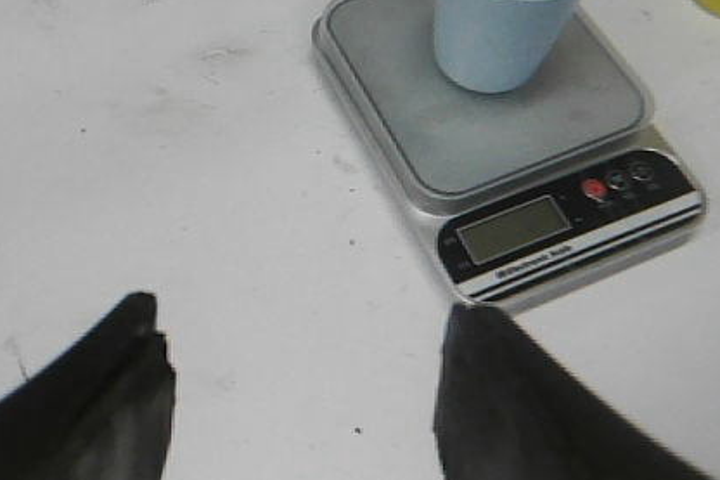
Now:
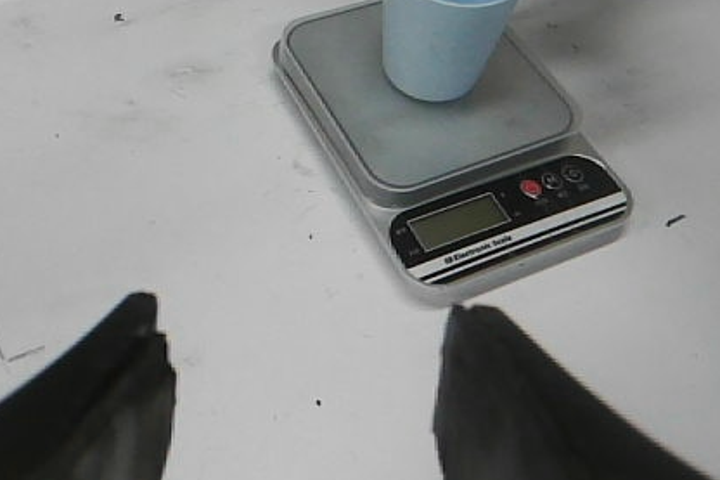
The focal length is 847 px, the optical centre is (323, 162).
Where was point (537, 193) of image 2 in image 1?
[601, 195]
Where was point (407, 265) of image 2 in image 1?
[456, 280]
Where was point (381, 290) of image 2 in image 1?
[426, 304]
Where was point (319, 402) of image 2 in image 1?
[359, 430]
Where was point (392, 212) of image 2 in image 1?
[439, 219]
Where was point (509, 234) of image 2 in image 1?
[569, 244]
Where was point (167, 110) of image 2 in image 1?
[198, 98]
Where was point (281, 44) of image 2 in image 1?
[321, 24]
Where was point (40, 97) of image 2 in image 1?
[65, 86]
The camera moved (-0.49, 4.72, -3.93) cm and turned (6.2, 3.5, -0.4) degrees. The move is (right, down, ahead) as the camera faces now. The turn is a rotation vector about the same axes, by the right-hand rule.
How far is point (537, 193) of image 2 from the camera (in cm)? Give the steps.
Match in image 1: (601, 195)
Lens distortion: small
Corrected for the turn = (601, 195) rotated by (-6.2, -3.5, 0.4) degrees = (547, 288)
Shift in y = 288 - 193 = 95 px
Pixels from centre = 288 - 162 = 126 px
Depth = (focal length * move down - pixels from centre * move ahead) / shift = (847 * 4.72 - 126 * (-3.93)) / 95 = (3997.84 - (-495.18)) / 95 = 4493.02 / 95 = 47.3 cm
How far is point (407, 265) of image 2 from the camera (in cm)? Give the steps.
Match in image 1: (456, 280)
Lens distortion: small
Corrected for the turn = (456, 280) rotated by (-6.2, -3.5, 0.4) degrees = (404, 375)
Shift in y = 375 - 265 = 110 px
Pixels from centre = 375 - 162 = 213 px
Depth = (focal length * move down - pixels from centre * move ahead) / shift = (847 * 4.72 - 213 * (-3.93)) / 110 = (3997.84 - (-837.09)) / 110 = 4834.93 / 110 = 44.0 cm
